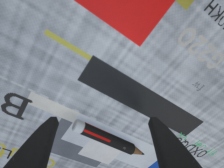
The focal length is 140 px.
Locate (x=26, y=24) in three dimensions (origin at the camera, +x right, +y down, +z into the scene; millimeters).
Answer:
(-58, -41, 92)

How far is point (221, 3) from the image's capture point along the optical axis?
10.1cm

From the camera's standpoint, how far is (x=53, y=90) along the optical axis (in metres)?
0.119

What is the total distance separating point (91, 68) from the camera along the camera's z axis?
113 mm

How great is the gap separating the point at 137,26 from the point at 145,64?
1.20 inches

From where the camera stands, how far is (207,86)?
0.134 m

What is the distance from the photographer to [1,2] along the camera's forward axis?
0.085 metres

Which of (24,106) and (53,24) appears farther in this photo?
(24,106)

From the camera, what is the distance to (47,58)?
0.105 metres

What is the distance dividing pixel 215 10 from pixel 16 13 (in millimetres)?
134

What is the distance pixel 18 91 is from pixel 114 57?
0.086 meters

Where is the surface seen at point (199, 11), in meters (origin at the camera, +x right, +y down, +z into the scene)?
(0.060, -0.050, 0.102)

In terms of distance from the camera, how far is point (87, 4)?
0.091 meters

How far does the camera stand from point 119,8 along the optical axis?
0.311 feet

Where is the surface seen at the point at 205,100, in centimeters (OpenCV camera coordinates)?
(8.8, 1.6, 14.2)

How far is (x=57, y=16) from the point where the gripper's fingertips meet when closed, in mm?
91

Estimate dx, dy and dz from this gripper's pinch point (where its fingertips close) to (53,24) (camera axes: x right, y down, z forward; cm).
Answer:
(-3.1, -7.4, -3.5)

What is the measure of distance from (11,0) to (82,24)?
0.150 ft

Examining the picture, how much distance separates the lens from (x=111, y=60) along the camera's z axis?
11.2 cm

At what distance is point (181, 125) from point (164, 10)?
0.116 meters

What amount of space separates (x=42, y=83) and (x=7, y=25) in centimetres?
4.7
